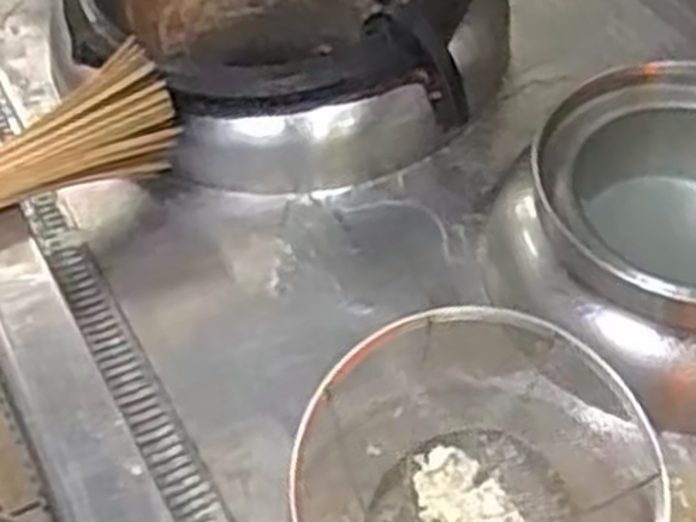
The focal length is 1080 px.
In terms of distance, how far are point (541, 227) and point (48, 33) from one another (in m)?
0.67

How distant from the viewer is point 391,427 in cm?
94.9

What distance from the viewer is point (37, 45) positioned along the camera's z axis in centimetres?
133.1

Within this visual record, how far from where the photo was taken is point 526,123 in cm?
123.8

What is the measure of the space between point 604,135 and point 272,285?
370 mm

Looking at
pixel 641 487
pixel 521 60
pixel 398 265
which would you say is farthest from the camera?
pixel 521 60

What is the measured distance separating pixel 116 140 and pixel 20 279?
0.557ft

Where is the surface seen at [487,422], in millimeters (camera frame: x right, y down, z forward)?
(124, 142, 963)

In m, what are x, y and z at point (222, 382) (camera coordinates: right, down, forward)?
(-0.114, 0.111, 1.026)

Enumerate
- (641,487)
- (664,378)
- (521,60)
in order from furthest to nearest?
(521,60) → (664,378) → (641,487)

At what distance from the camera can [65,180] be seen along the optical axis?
108.4 centimetres

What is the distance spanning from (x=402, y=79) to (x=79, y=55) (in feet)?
1.19

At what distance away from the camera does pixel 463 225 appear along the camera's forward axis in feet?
3.79

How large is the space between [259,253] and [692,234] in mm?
440

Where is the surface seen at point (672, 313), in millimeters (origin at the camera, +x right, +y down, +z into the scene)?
(292, 47, 960)

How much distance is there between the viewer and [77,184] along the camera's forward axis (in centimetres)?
111.2

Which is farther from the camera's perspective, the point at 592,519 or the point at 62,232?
the point at 62,232

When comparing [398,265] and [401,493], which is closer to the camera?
[401,493]

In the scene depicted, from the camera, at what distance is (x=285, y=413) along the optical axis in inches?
39.40

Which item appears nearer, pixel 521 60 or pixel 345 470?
pixel 345 470

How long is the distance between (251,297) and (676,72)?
48.6 cm

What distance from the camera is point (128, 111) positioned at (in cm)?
109.7

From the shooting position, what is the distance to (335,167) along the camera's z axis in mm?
1185
